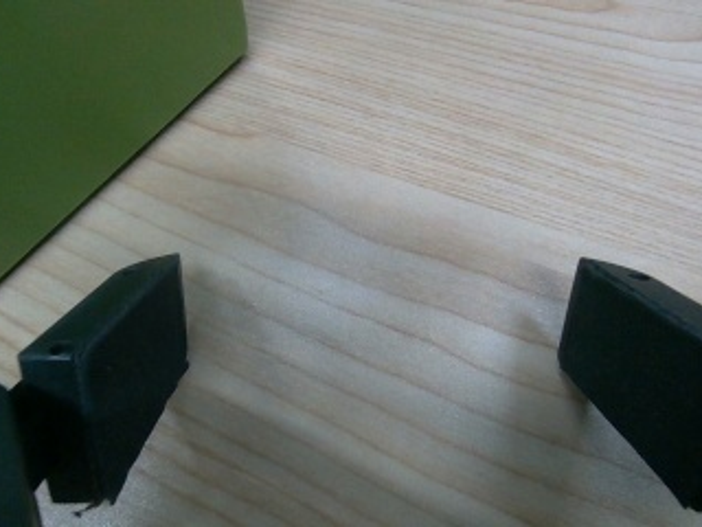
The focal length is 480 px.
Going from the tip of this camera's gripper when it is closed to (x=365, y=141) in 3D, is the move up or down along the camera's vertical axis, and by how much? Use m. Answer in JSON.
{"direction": "up", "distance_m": 0.045}

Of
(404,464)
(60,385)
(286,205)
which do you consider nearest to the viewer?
(60,385)

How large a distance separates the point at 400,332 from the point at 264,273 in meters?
0.039

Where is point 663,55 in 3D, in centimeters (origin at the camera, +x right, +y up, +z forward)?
(10.9, 7.2, 17.1)

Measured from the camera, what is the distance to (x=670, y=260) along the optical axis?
12.8 centimetres

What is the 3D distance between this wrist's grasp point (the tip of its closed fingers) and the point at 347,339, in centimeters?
1.4

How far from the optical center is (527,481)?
10.2 centimetres

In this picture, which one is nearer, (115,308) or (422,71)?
(115,308)

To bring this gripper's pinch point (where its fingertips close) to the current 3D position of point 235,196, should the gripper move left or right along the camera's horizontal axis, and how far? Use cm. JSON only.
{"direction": "left", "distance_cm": 3.8}

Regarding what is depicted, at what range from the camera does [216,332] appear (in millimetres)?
117

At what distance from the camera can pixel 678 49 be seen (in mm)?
172

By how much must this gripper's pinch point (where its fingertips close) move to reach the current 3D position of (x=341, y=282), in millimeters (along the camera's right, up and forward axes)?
(-6, 1, 14)

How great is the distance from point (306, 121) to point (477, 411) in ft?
0.340

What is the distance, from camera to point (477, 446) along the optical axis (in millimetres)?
105

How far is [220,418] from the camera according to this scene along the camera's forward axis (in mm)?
109

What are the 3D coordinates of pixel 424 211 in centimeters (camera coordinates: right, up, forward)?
(2.1, 1.5, 13.8)

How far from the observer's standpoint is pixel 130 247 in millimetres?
133

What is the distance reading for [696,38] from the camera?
0.573ft

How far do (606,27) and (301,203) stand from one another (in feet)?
0.441

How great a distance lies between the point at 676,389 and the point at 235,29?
16.0 centimetres

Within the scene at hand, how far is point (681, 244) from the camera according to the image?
13.1cm

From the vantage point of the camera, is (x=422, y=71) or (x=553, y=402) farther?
(x=422, y=71)

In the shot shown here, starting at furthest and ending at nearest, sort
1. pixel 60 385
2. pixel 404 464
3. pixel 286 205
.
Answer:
pixel 286 205
pixel 404 464
pixel 60 385

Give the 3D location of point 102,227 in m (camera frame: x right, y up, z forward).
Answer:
(-0.073, 0.011, 0.136)

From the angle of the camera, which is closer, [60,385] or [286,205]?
[60,385]

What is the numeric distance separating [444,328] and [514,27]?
4.99 inches

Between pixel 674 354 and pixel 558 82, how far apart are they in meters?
0.124
